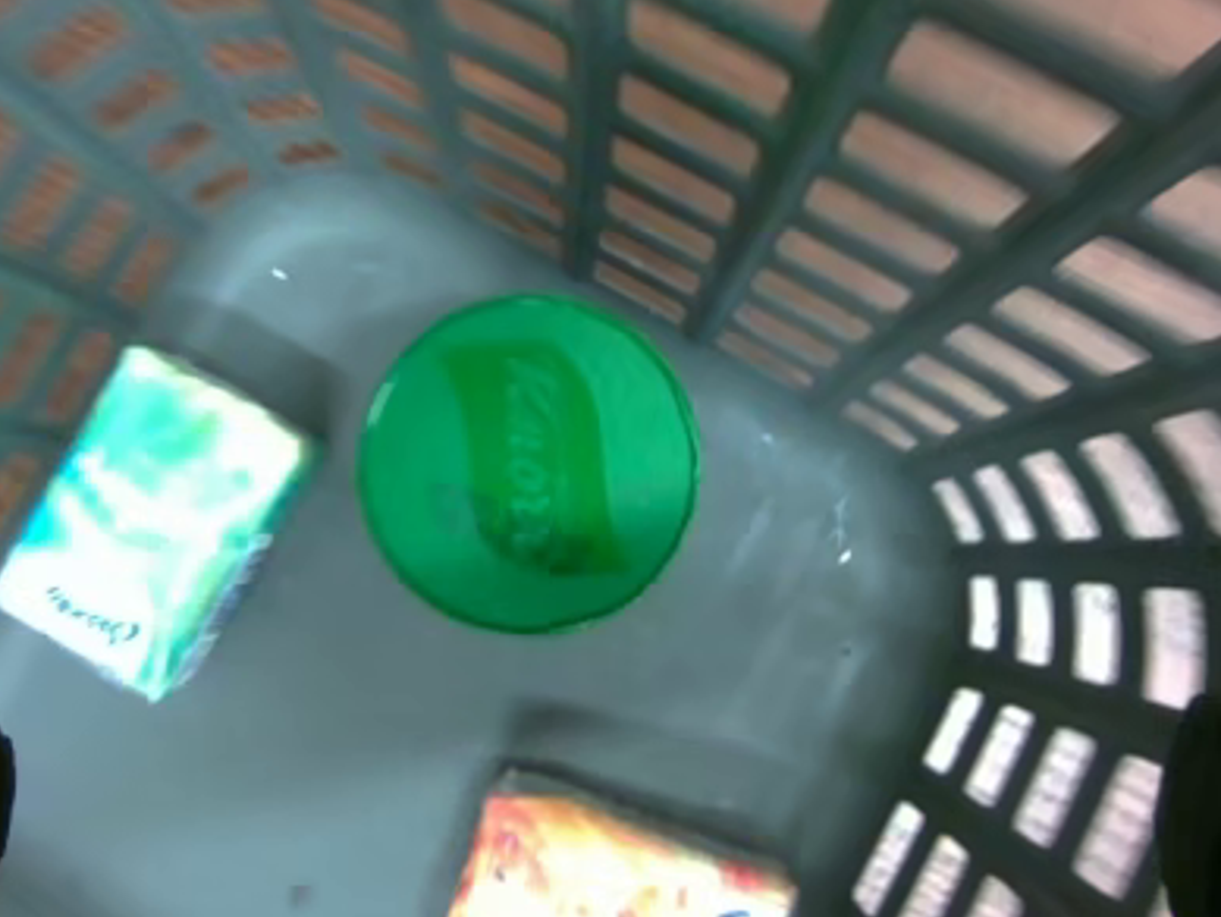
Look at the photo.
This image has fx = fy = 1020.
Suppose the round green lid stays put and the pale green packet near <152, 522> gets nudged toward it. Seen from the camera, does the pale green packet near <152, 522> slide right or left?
Right

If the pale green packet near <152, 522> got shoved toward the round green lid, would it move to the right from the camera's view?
Yes

